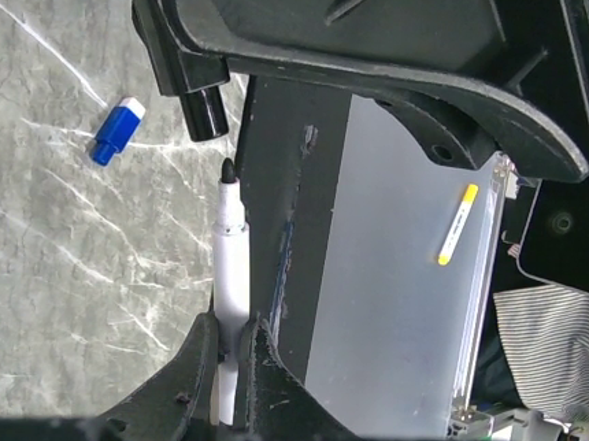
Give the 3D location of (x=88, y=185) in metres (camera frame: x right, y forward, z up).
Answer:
(-0.112, 0.287, 0.019)

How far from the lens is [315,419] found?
0.08m

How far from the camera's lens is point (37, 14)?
26.0 centimetres

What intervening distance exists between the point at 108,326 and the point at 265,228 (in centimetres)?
14.3

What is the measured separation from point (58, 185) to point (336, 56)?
202 mm

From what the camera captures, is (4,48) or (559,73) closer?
(559,73)

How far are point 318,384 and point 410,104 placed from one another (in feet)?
1.21

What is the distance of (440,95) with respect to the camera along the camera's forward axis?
14.0cm

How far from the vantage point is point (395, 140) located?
54.8cm

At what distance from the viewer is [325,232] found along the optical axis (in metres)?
0.46

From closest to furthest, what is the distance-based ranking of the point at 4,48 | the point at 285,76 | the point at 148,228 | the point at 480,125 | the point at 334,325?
the point at 285,76 → the point at 480,125 → the point at 4,48 → the point at 148,228 → the point at 334,325

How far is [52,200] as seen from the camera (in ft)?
0.89

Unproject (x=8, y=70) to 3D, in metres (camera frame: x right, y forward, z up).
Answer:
(-0.135, 0.251, 0.071)

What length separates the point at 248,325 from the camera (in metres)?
0.13

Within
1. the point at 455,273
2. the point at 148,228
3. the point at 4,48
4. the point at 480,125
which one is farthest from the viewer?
the point at 455,273

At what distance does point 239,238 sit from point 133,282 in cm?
21.0

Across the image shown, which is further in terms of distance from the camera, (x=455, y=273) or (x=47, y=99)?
(x=455, y=273)

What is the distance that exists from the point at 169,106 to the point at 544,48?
0.23 m

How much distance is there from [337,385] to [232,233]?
1.355 feet

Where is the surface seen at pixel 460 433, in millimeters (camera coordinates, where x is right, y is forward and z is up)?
(241, 766, -308)

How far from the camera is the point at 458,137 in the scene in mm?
170

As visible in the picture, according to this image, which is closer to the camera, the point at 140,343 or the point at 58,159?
the point at 58,159

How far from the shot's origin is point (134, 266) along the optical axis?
1.036ft
